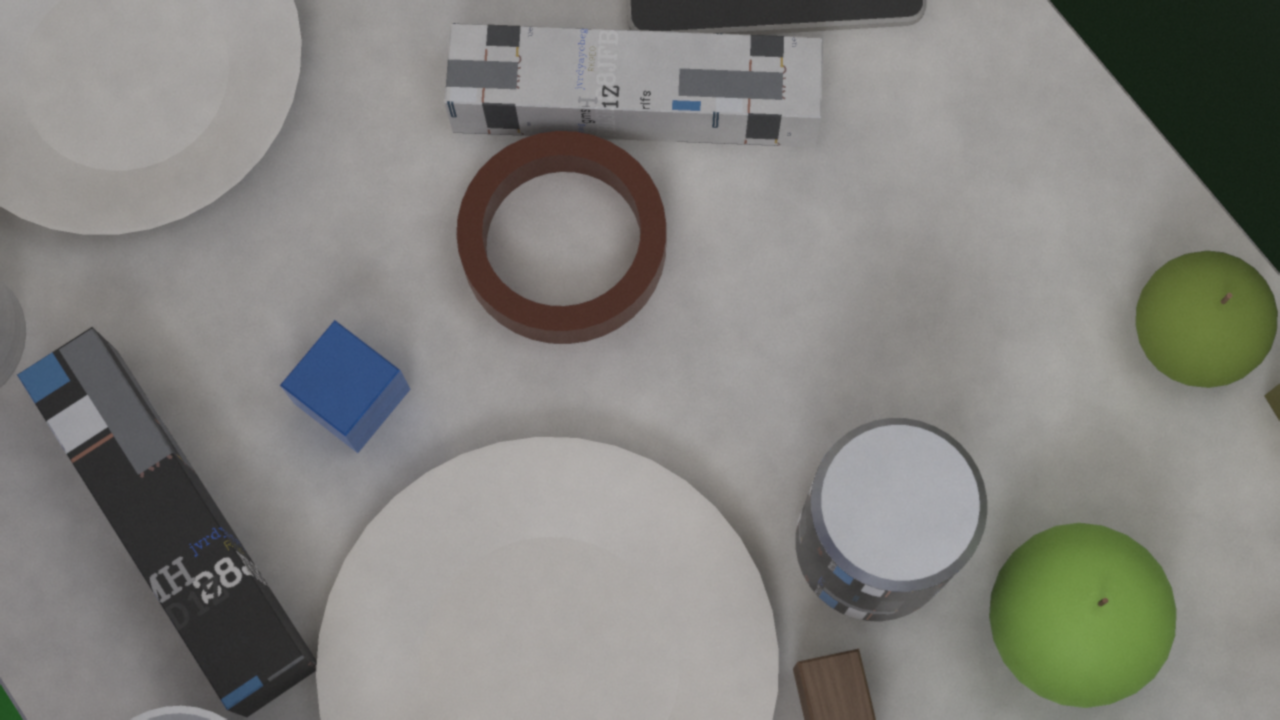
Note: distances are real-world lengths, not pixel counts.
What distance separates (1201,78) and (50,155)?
735 millimetres

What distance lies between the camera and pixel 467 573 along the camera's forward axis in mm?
923

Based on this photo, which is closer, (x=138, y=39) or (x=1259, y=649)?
(x=1259, y=649)

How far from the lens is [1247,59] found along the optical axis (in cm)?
122.2

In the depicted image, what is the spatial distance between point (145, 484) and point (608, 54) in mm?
297

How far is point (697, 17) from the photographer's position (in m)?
0.987

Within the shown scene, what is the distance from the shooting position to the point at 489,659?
91.3 cm

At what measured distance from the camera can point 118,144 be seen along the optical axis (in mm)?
978

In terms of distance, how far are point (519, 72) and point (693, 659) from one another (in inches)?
11.45

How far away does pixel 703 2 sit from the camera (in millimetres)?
989

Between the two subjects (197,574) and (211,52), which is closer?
(197,574)

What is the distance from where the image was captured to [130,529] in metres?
0.888

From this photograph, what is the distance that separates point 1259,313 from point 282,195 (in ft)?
1.541

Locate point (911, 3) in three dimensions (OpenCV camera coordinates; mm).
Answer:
(136, -179, 988)

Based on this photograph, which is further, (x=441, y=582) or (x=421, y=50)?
(x=421, y=50)

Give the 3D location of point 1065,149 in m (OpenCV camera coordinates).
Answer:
(0.211, -0.104, 0.976)

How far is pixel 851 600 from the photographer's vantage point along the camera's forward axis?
869mm
